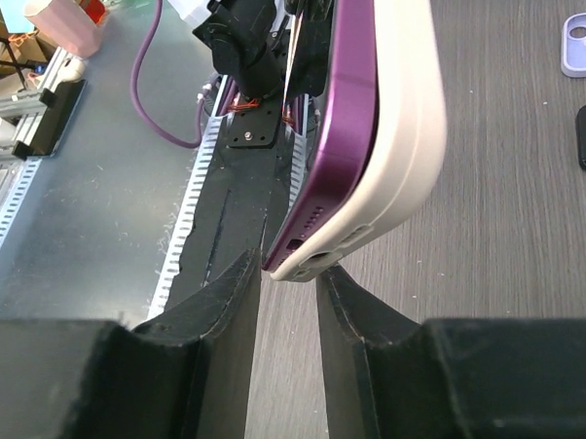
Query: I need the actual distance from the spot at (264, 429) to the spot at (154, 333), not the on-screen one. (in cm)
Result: 33.7 centimeters
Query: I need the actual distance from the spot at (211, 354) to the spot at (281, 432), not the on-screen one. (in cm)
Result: 33.6 centimeters
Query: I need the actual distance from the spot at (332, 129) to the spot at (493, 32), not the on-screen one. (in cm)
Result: 48.8 centimeters
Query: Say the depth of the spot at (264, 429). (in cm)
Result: 35.7 centimeters
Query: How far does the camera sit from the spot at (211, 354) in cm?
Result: 6.4 centimeters
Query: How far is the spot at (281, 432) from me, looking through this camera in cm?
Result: 35.1 centimeters
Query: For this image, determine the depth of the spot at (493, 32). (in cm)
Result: 43.7 centimeters
